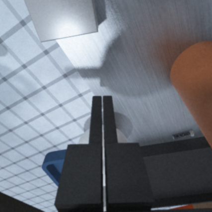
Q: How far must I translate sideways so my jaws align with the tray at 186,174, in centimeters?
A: right: 16.3 centimeters
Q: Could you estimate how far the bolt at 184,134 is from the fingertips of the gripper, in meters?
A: ~0.147 meters
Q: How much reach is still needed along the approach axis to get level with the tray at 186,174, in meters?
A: ~0.027 meters
